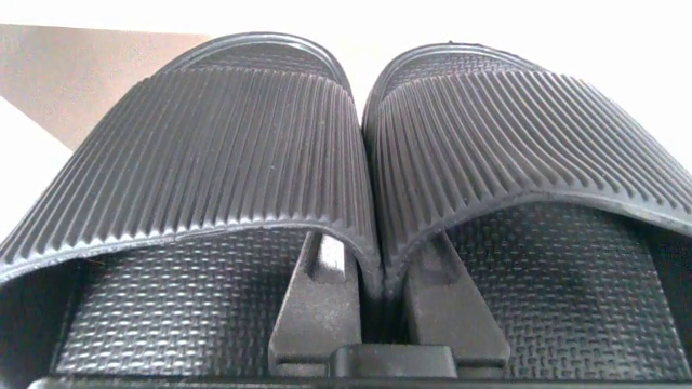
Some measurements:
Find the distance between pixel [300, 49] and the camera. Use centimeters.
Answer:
Its depth is about 16.3 cm.
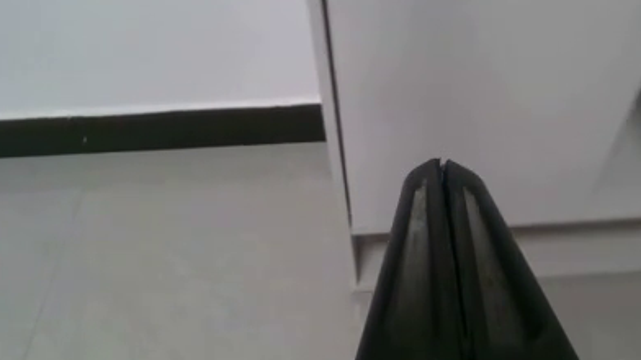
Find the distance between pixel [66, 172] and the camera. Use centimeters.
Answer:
Its depth is about 87.4 cm.
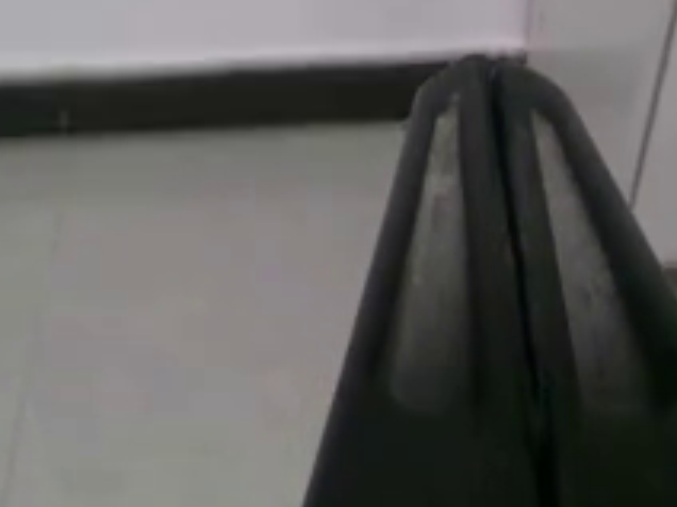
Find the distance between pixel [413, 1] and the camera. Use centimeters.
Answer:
Its depth is about 84.5 cm.
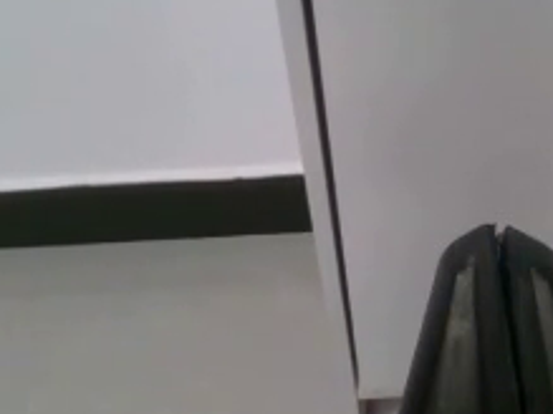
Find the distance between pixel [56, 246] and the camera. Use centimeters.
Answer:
Its depth is about 84.3 cm.
